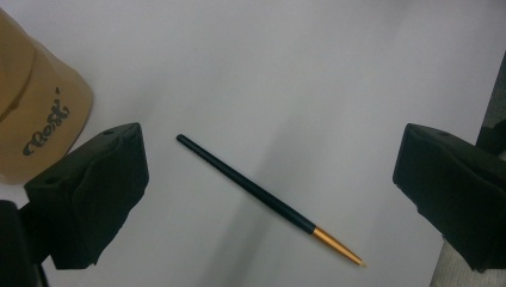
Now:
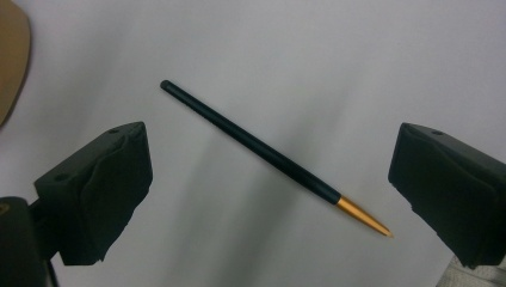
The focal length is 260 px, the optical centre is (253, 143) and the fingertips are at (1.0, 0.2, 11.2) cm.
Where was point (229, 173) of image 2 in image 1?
[223, 208]
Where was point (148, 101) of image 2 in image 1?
[166, 151]
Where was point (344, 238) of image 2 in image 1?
[322, 268]
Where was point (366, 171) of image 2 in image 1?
[344, 206]
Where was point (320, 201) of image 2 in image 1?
[299, 231]
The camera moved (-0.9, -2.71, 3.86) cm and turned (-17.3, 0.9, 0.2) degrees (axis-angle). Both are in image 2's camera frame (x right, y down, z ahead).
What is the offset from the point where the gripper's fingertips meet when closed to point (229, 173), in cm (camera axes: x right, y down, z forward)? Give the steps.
Same point in image 1: (223, 208)
Lens distortion: small
Without the rotation = (223, 208) rotated by (17.3, -0.9, -0.2) degrees = (220, 128)
Parallax in y = 128 - 173 = -45 px
Pixels from centre = 128 - 143 = -15 px
Depth = (focal length * move down - pixels from centre * move ahead) / parallax = (260 * (-2.71) - (-15) * 3.86) / (-45) = (-704.6 - (-57.9)) / (-45) = -646.7 / (-45) = 14.4 cm
Right of the camera = (x - centre x) * depth / focal length = (229 - 253) * 14.4 / 260 = -1.3 cm
Down from the camera = (y - centre y) * depth / focal length = (173 - 143) * 14.4 / 260 = 1.7 cm
Offset = (right, down, depth) - fingertips = (-1.3, 1.7, 14.4) - (1.0, 0.2, 11.2) = (-2.3, 1.5, 3.2) cm
Between the fingers? no
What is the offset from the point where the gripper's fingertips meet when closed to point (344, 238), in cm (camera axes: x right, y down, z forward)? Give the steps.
Same point in image 1: (322, 268)
Lens distortion: small
Without the rotation = (322, 268) rotated by (17.3, -0.9, -0.2) degrees = (312, 181)
Parallax in y = 181 - 238 = -57 px
Pixels from centre = 181 - 143 = 38 px
Depth = (focal length * move down - pixels from centre * move ahead) / parallax = (260 * (-2.71) - 38 * 3.86) / (-57) = (-704.6 - 146.68) / (-57) = -851.28 / (-57) = 14.9 cm
Right of the camera = (x - centre x) * depth / focal length = (344 - 253) * 14.9 / 260 = 5.2 cm
Down from the camera = (y - centre y) * depth / focal length = (238 - 143) * 14.9 / 260 = 5.4 cm
Offset = (right, down, depth) - fingertips = (5.2, 5.4, 14.9) - (1.0, 0.2, 11.2) = (4.2, 5.2, 3.7) cm
Between the fingers? no
